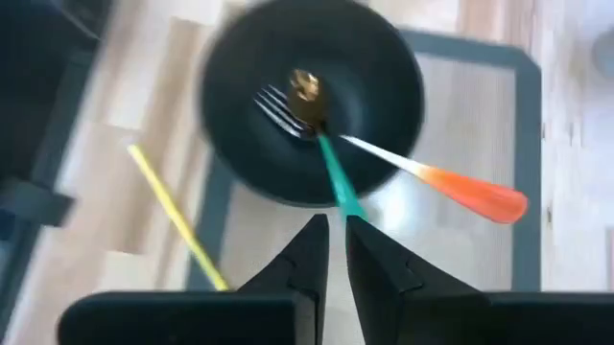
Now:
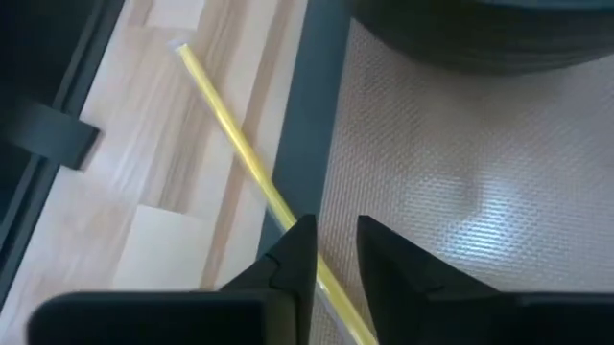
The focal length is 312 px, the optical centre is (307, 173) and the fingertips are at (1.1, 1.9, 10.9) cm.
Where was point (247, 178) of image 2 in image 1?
[179, 234]
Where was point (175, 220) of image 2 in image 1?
[134, 259]
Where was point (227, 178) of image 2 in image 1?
[166, 234]
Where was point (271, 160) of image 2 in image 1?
[193, 225]
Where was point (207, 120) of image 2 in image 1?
[152, 194]
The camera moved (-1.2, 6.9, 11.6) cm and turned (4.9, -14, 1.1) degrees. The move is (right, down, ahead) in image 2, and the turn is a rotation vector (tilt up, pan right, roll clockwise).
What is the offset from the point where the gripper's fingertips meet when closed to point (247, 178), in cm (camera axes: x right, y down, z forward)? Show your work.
Match in image 1: (179, 234)
Lens distortion: small
With the camera's turn undone = (179, 234) rotated by (-4.9, 14, -1.1) degrees = (261, 259)
Disparity in y = 259 - 178 = 81 px
Pixels from centre = 259 - 173 = 86 px
Depth = (focal length * move down - pixels from centre * move ahead) / disparity = (312 * 6.9 - 86 * 11.6) / 81 = (2152.8 - 997.6) / 81 = 1155.2 / 81 = 14.3 cm
Right of the camera = (x - centre x) * depth / focal length = (247 - 307) * 14.3 / 312 = -2.8 cm
Down from the camera = (y - centre y) * depth / focal length = (178 - 173) * 14.3 / 312 = 0.2 cm
Offset = (right, down, depth) - fingertips = (-2.8, 0.2, 14.3) - (1.1, 1.9, 10.9) = (-3.9, -1.7, 3.4) cm
Would the fingertips close on that exact spot? no
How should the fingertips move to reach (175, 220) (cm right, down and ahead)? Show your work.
Match in image 1: (134, 259)
Lens distortion: small
With the camera's turn undone = (134, 259) rotated by (-4.9, 14, -1.1) degrees = (222, 281)
Disparity in y = 281 - 220 = 61 px
Pixels from centre = 281 - 173 = 108 px
Depth = (focal length * move down - pixels from centre * move ahead) / disparity = (312 * 6.9 - 108 * 11.6) / 61 = (2152.8 - 1252.8) / 61 = 900 / 61 = 14.8 cm
Right of the camera ≈ -6.4 cm
Down from the camera ≈ 2.3 cm
Offset = (right, down, depth) - fingertips = (-6.4, 2.3, 14.8) - (1.1, 1.9, 10.9) = (-7.5, 0.4, 3.9) cm
Would the fingertips close on that exact spot? no
